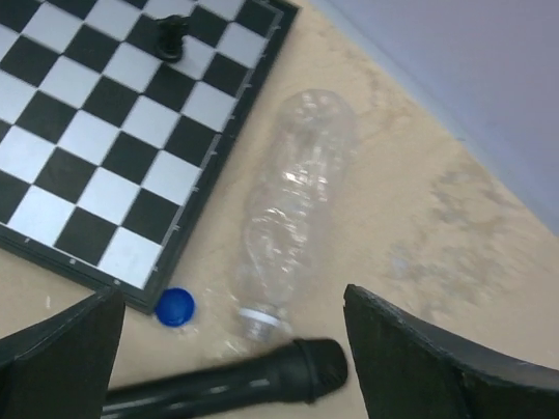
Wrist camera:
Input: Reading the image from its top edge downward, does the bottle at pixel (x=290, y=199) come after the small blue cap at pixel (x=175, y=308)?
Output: No.
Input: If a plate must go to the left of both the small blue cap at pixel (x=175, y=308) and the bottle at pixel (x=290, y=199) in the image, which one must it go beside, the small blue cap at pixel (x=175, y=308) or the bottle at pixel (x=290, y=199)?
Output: The small blue cap.
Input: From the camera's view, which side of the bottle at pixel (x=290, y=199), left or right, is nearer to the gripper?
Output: Left.
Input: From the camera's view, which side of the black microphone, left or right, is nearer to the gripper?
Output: Left.
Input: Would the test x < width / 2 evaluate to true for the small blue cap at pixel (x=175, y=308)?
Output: Yes.
